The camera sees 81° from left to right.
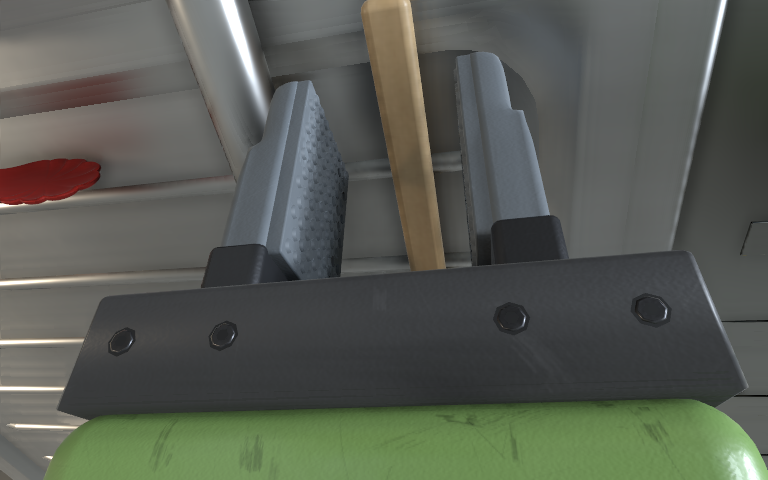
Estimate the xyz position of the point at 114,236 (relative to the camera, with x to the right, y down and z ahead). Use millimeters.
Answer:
(-124, -2, 208)

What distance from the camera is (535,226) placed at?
0.076 meters

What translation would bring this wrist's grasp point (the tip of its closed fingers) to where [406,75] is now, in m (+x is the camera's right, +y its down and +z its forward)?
(0.004, -0.016, 0.006)

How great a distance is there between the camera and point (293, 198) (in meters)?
0.095

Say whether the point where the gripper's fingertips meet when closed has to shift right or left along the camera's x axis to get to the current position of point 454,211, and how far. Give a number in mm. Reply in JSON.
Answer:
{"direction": "right", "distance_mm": 24}

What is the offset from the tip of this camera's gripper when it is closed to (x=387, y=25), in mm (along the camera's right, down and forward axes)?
(-2, -27, -1)

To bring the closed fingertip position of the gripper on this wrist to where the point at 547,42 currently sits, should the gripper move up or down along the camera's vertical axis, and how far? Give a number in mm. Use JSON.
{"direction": "up", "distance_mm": 24}

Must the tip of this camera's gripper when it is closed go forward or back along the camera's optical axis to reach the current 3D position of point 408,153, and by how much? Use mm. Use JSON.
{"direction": "forward", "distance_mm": 21}

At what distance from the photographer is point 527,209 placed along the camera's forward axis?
80 mm

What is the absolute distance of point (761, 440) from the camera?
23.1cm

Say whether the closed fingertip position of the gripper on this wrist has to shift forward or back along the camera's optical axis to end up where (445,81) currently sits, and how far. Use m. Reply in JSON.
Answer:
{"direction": "forward", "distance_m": 0.019}

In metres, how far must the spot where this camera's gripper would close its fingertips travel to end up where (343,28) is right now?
0.035

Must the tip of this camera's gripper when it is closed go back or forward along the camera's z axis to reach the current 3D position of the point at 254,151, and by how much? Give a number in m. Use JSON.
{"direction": "back", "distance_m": 0.024}

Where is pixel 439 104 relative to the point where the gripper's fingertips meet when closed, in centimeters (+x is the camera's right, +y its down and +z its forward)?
(1.6, -1.3, 2.4)

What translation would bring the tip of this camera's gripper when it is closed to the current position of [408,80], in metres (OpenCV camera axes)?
(0.004, -0.015, 0.007)

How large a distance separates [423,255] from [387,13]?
85 mm

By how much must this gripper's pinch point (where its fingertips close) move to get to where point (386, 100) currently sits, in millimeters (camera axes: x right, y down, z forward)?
(-2, -10, 11)

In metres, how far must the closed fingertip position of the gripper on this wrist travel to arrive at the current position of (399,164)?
0.025
